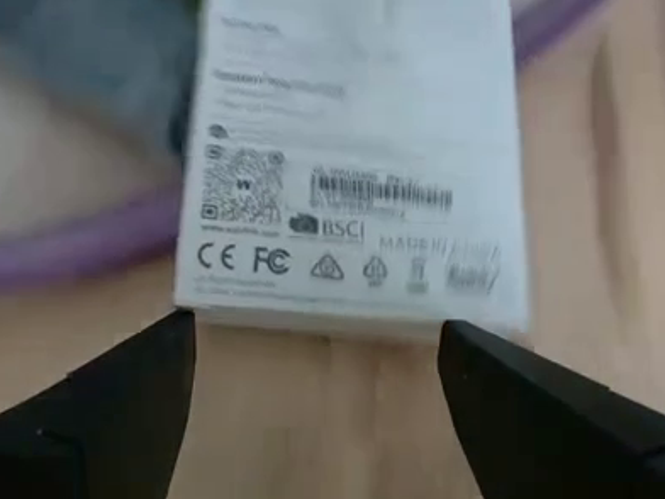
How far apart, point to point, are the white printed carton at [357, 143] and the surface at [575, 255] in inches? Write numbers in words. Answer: three inches
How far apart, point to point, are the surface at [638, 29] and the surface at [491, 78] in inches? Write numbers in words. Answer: four inches
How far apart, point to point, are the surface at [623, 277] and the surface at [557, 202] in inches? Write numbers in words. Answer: one inch
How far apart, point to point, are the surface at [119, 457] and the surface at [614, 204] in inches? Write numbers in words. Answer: six inches
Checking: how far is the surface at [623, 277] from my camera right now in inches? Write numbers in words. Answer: six inches
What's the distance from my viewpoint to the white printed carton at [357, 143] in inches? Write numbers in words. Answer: five inches
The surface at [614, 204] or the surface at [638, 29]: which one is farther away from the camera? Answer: the surface at [638, 29]
